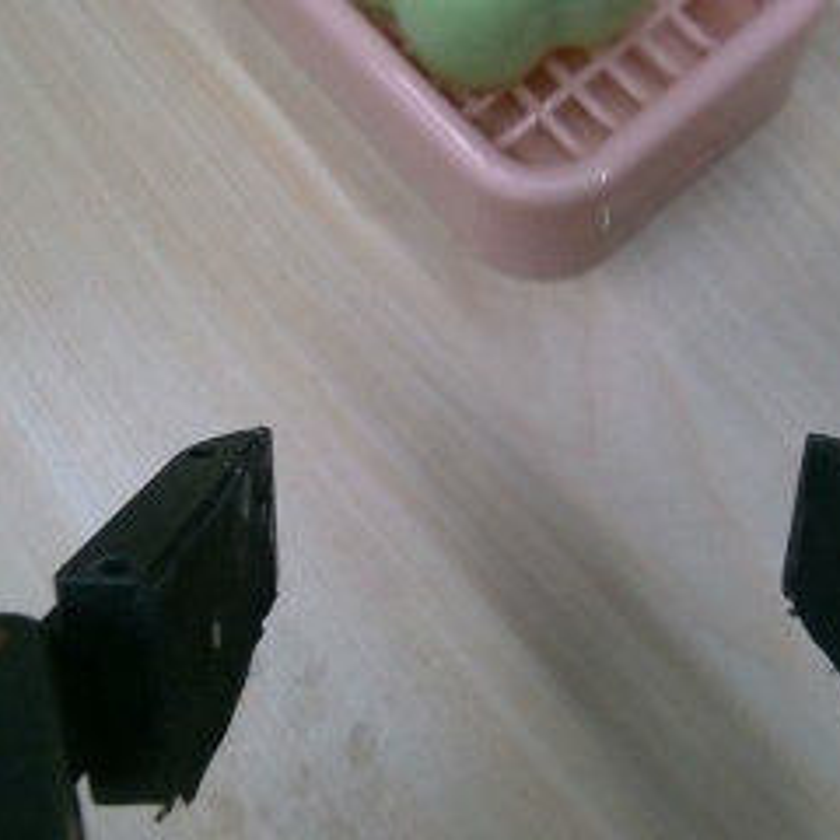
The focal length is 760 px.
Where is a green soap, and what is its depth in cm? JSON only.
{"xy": [477, 40], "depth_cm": 13.5}
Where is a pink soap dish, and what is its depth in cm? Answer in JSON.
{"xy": [575, 131], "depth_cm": 15.4}
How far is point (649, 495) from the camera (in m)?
0.15
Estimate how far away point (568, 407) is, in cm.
15.9
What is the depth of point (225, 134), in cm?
17.8
